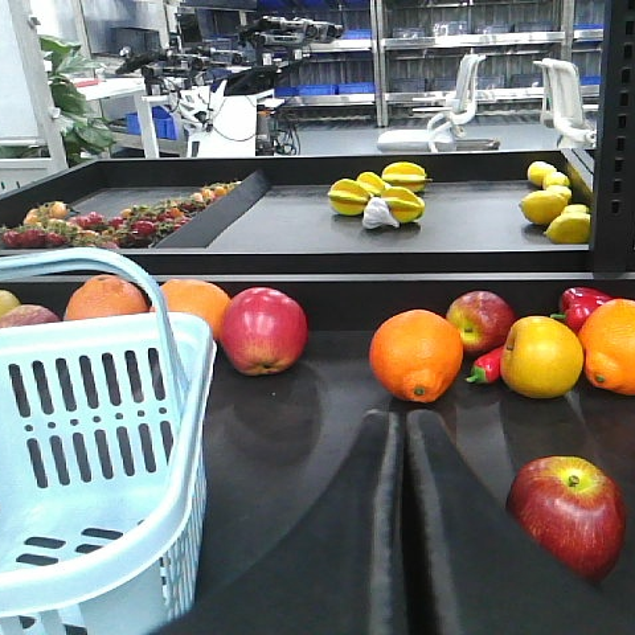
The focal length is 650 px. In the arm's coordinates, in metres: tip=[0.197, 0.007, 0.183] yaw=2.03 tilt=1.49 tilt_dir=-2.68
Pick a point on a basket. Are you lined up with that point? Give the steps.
Basket: pixel (85, 562)
Spot straight below the gripper: below the image
Gap right in the image ~ -0.137 m
Gap up in the image ~ 0.104 m
Image right, in the arm's axes = (cos(yaw), sin(yaw)) = (cos(2.03), sin(2.03)) = (-0.443, 0.896)
Image up, in the arm's axes = (-sin(yaw), cos(yaw)) = (-0.896, -0.443)
Move = gap right * image right + gap up * image up = -0.137 * (-0.443, 0.896) + 0.104 * (-0.896, -0.443) = (-0.032, -0.169) m
Target = tip + move = (0.197, 0.007) + (-0.032, -0.169) = (0.165, -0.162) m
Length of the move = sqrt((-0.032)**2 + (-0.169)**2) = 0.172 m
Lined up (within 0.02 m)? 0.172 >= 0.02, so no
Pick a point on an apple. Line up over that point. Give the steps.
Apple: pixel (569, 512)
Spot straight below the gripper: below the image
Gap right in the image ~ 0.098 m
Gap up in the image ~ 0.218 m
Image right, in the arm's axes = (cos(yaw), sin(yaw)) = (cos(2.03), sin(2.03)) = (-0.443, 0.896)
Image up, in the arm's axes = (-sin(yaw), cos(yaw)) = (-0.896, -0.443)
Move = gap right * image right + gap up * image up = 0.098 * (-0.443, 0.896) + 0.218 * (-0.896, -0.443) = (-0.239, -0.009) m
Target = tip + move = (0.197, 0.007) + (-0.239, -0.009) = (-0.042, -0.002) m
Length of the move = sqrt((-0.239)**2 + (-0.009)**2) = 0.239 m
Lined up before the move (within 0.02 m)? 0.239 >= 0.02, so no
